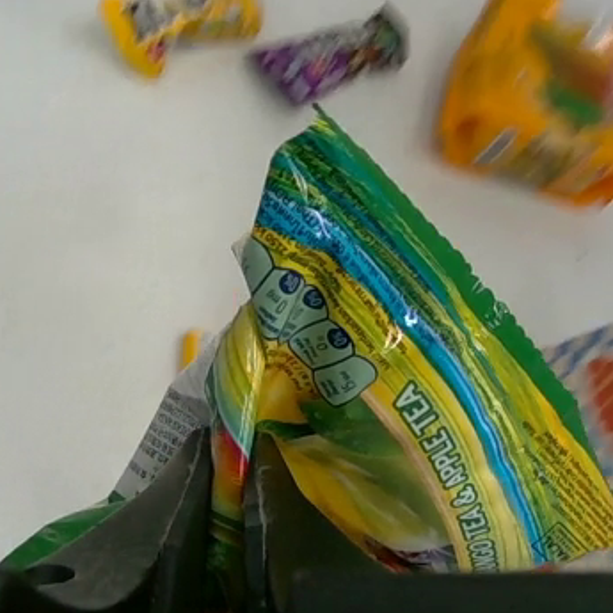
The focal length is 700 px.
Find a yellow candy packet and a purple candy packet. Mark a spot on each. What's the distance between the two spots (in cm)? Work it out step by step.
Yellow candy packet: pixel (219, 7), depth ≈ 51.4 cm
Purple candy packet: pixel (306, 68), depth ≈ 53.4 cm
Offset in the image plane ≈ 7.6 cm
Depth offset = 53.4 - 51.4 = 2.0 cm
Straight-line distance = sqrt(offset in the image plane^2 + depth offset^2) = sqrt(7.6^2 + 2.0^2) = 7.9 cm
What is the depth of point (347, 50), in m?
0.546
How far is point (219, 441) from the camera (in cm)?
12.6
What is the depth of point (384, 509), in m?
0.147
